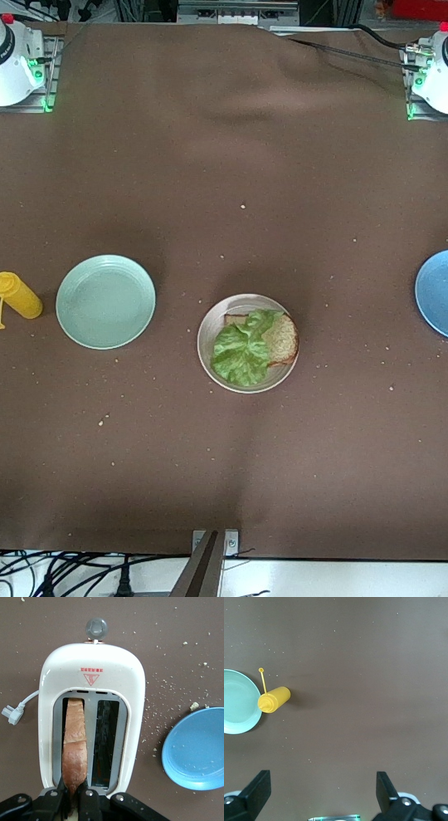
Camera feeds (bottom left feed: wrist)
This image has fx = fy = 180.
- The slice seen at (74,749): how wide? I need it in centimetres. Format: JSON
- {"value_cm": 2.2}
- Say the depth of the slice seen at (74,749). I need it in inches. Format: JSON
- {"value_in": 6.5}
